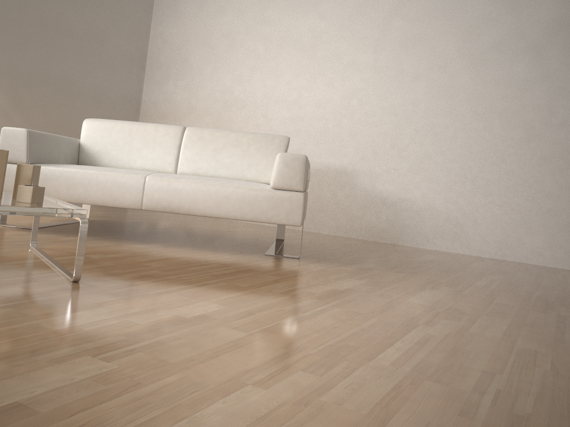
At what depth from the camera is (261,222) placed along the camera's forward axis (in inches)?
112

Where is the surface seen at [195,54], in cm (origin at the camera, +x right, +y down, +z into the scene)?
(-98, -171, 541)

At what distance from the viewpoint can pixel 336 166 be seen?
463 cm

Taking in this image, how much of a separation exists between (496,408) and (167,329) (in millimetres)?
801

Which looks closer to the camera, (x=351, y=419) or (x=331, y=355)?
(x=351, y=419)

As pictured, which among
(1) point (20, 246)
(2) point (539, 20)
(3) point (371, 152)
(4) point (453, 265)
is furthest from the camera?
(3) point (371, 152)

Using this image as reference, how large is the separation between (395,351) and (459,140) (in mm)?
3045

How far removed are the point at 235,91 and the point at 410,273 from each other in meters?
3.01

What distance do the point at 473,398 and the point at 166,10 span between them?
547cm

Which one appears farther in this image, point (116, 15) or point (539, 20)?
point (116, 15)

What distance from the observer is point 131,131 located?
3529 mm

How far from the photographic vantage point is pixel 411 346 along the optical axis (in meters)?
1.50

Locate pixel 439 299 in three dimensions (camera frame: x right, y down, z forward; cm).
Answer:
(63, 34, 222)

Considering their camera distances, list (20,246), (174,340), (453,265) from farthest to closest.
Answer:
(453,265), (20,246), (174,340)

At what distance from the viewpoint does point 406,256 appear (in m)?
3.58

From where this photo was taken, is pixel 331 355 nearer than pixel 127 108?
Yes

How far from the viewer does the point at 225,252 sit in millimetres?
2923

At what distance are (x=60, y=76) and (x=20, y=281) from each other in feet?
11.8

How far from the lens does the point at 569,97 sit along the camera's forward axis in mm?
3744

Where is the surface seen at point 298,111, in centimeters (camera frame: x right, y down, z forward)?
(13, -96, 481)

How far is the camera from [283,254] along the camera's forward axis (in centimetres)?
309

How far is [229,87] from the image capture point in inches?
204

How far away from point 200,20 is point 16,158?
3.09m
